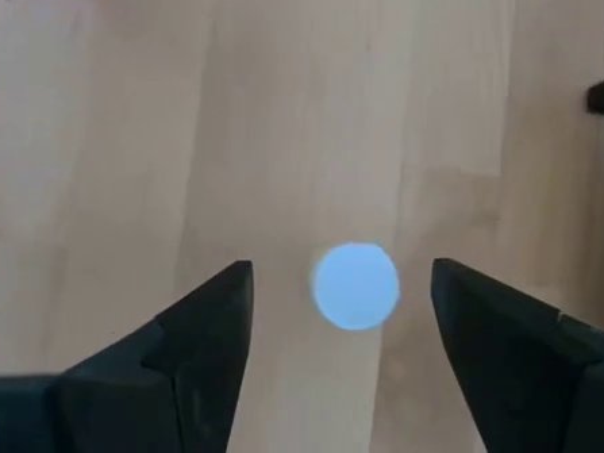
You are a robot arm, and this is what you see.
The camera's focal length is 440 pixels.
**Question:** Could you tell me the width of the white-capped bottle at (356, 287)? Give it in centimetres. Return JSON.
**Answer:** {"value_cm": 2.7}

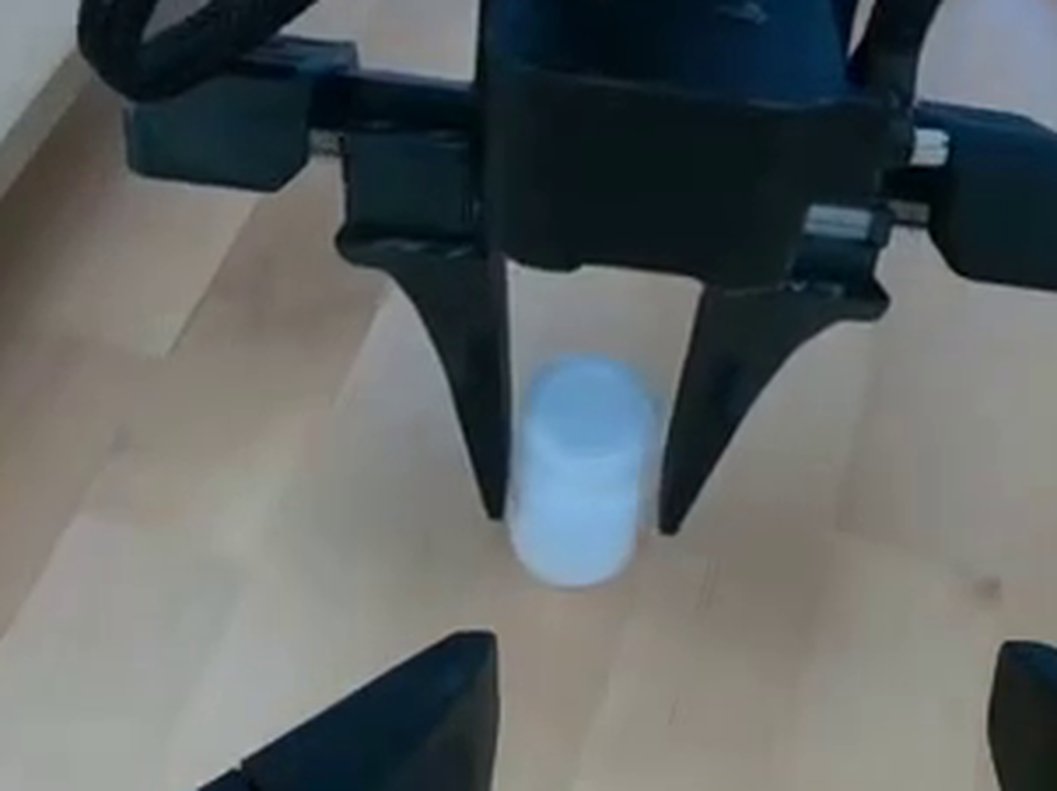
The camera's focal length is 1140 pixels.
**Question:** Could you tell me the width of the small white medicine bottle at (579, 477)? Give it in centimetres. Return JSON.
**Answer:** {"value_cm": 3.2}

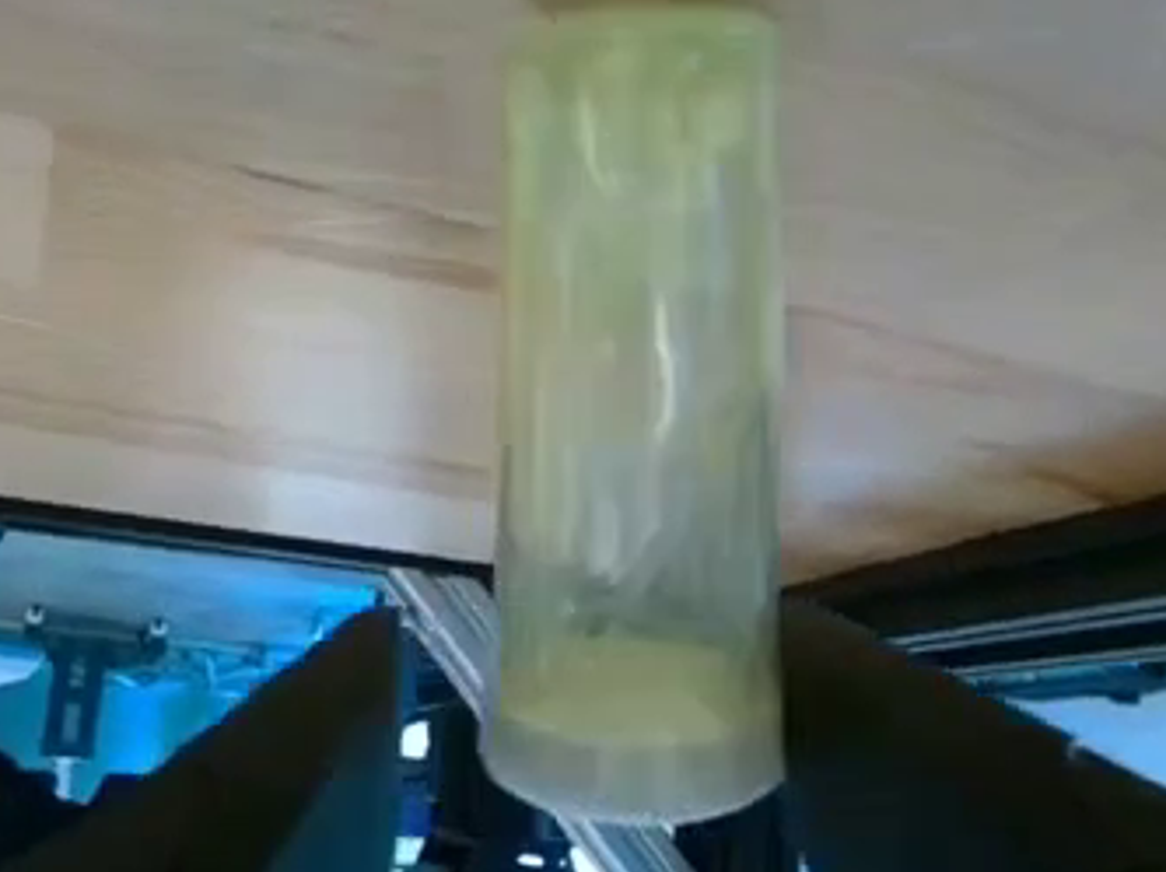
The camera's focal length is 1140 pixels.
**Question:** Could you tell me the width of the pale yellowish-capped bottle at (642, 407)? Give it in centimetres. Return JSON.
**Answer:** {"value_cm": 2.4}

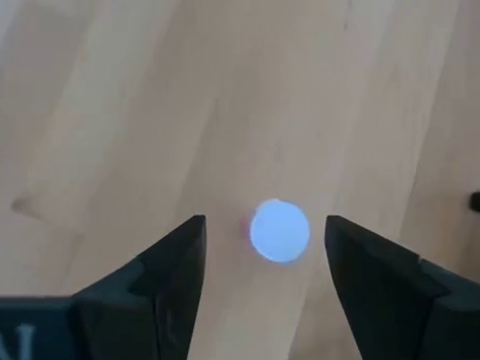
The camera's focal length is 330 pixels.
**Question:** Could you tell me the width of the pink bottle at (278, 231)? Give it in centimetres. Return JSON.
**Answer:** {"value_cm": 2.7}

